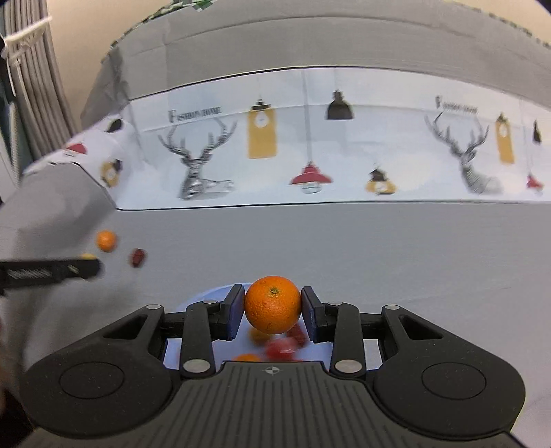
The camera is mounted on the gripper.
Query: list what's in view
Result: A black gripper, a round orange fruit, a pale blue dish with small orange and red items, a few small round items off to the left, and a grey cloth with a white printed band.
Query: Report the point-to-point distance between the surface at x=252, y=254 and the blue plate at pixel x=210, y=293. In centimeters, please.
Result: around 10.0 centimetres
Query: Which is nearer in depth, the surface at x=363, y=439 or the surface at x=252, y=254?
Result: the surface at x=363, y=439
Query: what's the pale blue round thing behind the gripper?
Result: It's a plate or shallow dish with some fruit-like items on it.
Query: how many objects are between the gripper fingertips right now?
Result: Just one.
